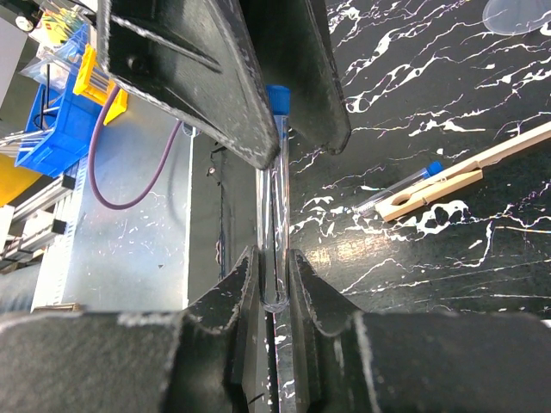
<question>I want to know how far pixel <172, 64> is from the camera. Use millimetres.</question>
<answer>129 mm</answer>
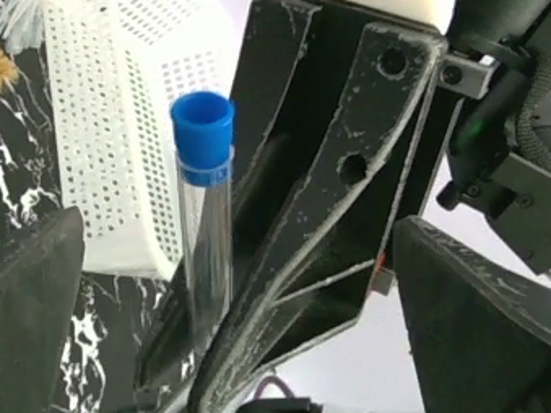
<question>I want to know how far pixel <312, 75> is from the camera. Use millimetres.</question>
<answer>200 mm</answer>
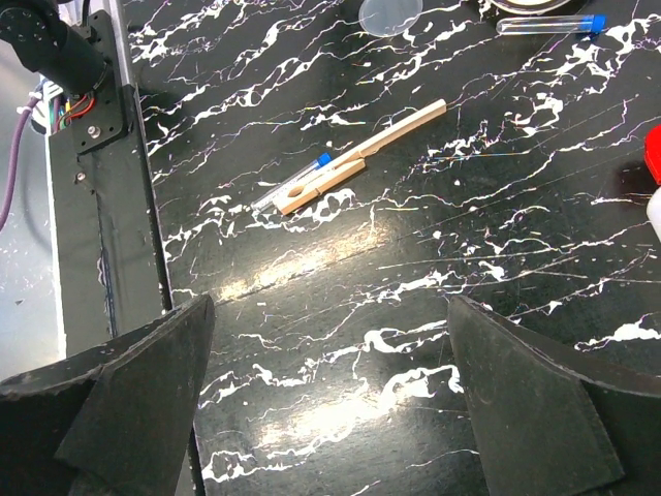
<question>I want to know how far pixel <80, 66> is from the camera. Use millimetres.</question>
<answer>448 mm</answer>
